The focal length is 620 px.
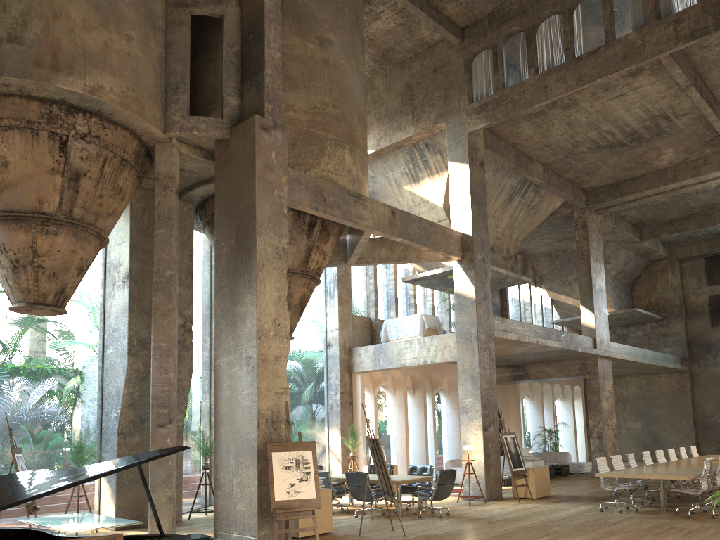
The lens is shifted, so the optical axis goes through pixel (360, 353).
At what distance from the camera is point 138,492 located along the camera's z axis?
11.4m

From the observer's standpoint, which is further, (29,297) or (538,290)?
(538,290)

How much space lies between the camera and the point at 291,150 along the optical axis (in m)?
11.6

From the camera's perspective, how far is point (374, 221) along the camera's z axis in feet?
41.2

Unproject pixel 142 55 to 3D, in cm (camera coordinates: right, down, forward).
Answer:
(-326, -448, 927)

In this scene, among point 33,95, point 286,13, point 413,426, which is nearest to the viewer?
point 33,95

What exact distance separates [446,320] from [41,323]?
39845 millimetres

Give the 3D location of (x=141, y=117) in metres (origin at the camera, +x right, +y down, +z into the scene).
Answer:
(-3.23, -3.49, 9.15)

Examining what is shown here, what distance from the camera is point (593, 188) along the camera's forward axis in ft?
66.4

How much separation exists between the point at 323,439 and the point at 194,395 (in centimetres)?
1567

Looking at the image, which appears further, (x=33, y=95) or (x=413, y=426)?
(x=413, y=426)

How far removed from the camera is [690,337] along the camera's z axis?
1051 inches

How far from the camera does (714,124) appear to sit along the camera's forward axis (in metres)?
15.0

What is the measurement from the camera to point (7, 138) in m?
8.59

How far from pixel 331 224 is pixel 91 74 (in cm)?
537

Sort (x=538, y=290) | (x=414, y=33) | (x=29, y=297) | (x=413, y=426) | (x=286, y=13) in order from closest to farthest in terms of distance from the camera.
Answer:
1. (x=29, y=297)
2. (x=286, y=13)
3. (x=414, y=33)
4. (x=413, y=426)
5. (x=538, y=290)

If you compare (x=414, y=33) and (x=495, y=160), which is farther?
(x=495, y=160)

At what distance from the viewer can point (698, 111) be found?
15.4 metres

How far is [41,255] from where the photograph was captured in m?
9.19

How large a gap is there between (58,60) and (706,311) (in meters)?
26.2

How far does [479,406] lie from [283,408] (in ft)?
21.0

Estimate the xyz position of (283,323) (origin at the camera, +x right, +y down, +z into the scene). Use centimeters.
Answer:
(-116, -46, 936)

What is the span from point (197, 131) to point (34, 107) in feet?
7.43
